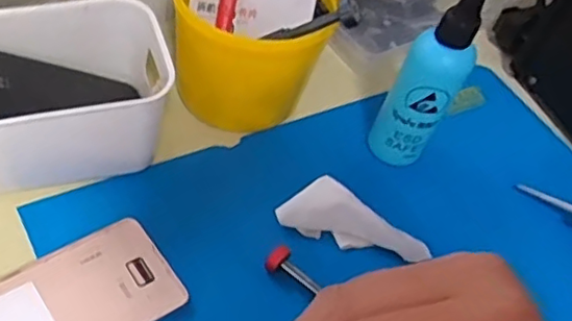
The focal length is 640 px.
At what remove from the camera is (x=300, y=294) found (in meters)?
0.386

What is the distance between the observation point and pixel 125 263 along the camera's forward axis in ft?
1.237

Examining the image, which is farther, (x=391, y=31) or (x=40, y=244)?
(x=391, y=31)

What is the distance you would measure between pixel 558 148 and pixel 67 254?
1.221ft

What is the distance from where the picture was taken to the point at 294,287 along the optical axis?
38.8cm

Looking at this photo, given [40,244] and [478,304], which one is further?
[40,244]

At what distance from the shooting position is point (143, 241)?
38.5cm

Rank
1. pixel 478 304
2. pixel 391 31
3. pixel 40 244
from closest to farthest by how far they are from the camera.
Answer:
pixel 478 304
pixel 40 244
pixel 391 31

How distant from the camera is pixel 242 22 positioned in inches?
17.97

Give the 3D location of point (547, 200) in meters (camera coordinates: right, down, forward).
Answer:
(0.172, 0.030, 0.475)

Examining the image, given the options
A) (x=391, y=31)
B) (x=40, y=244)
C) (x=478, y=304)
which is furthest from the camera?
(x=391, y=31)

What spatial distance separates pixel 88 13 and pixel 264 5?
12.2 cm

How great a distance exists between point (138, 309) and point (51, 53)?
7.39 inches

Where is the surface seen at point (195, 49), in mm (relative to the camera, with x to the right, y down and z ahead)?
(-61, -73, 427)

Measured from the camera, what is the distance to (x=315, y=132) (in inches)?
19.30

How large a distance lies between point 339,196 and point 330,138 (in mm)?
86

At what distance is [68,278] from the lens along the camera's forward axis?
36.1 centimetres

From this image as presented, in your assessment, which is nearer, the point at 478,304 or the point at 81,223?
the point at 478,304

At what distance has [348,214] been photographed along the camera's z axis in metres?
0.417

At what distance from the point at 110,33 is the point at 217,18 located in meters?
0.074

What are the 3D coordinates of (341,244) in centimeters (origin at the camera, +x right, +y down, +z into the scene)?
(3.4, 5.6, 42.7)

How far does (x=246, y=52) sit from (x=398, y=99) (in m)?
0.107

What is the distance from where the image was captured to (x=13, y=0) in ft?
1.456
